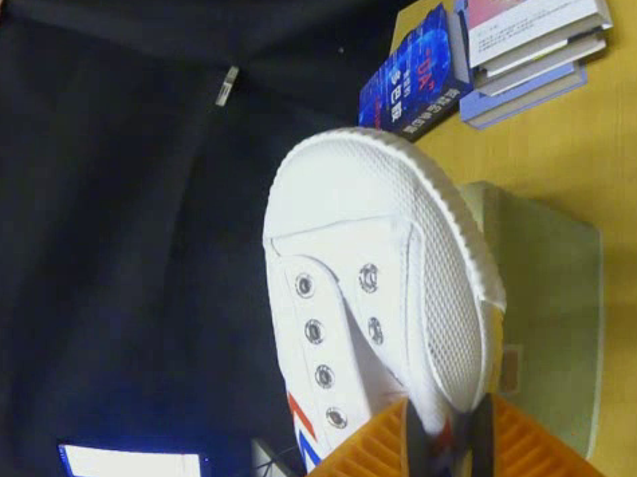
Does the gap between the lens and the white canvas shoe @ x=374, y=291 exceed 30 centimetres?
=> no
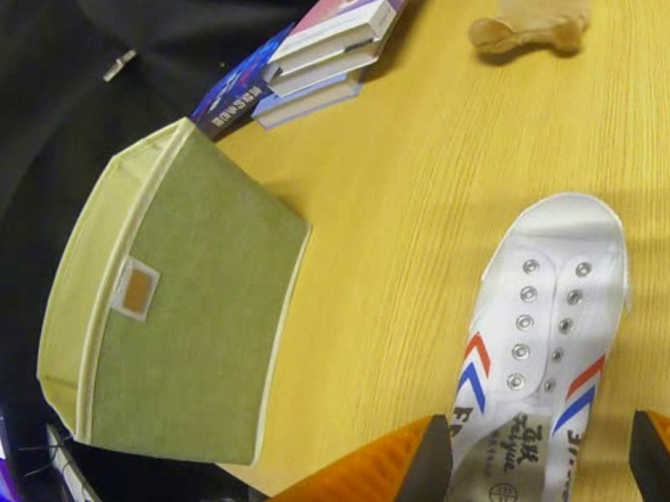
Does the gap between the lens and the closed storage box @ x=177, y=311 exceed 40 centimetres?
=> no
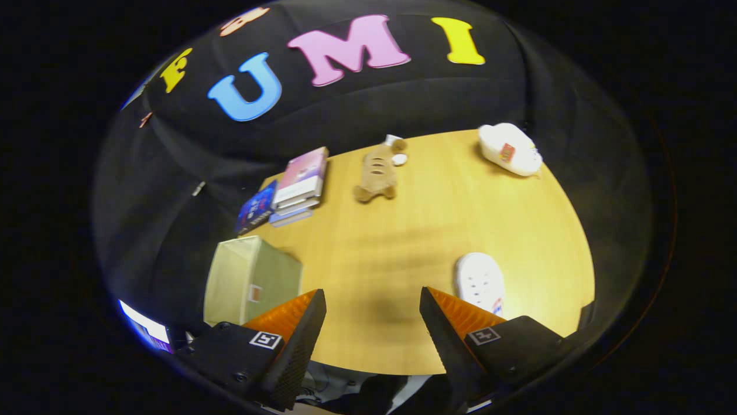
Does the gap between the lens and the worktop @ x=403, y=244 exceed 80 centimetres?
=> no
